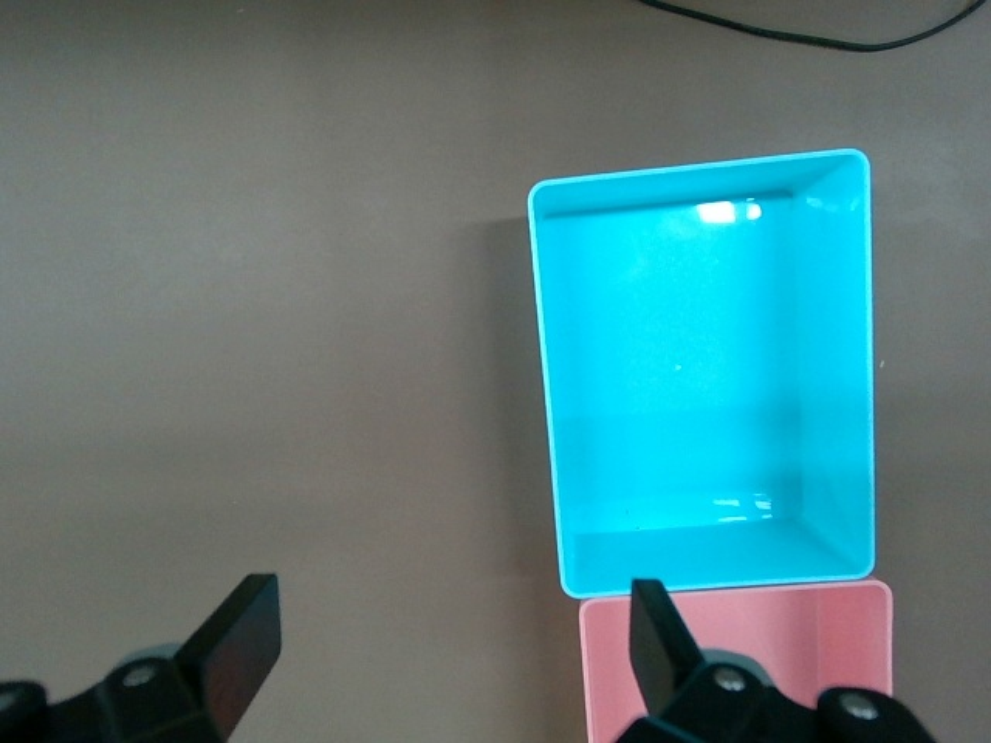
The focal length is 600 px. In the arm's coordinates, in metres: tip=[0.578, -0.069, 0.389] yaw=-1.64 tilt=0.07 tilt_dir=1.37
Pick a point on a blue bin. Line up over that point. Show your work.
Blue bin: pixel (703, 290)
Spot straight below the gripper: (511, 393)
Gap right in the image ≈ 0.172 m
Gap up in the image ≈ 0.092 m
Image right, in the arm's axes = (cos(yaw), sin(yaw)) = (cos(-1.64), sin(-1.64)) = (-0.069, -0.998)
Image up, in the arm's axes = (-sin(yaw), cos(yaw)) = (0.998, -0.069)
Move = gap right × image right + gap up × image up = 0.172 × (-0.069, -0.998) + 0.092 × (0.998, -0.069) = (0.080, -0.178) m
Target = tip + move = (0.578, -0.069) + (0.080, -0.178) = (0.658, -0.247) m
Distance to move = √(0.080² + (-0.178)²) = 0.195 m
Lined up already (within 0.02 m)? 0.195 ≥ 0.02, so no
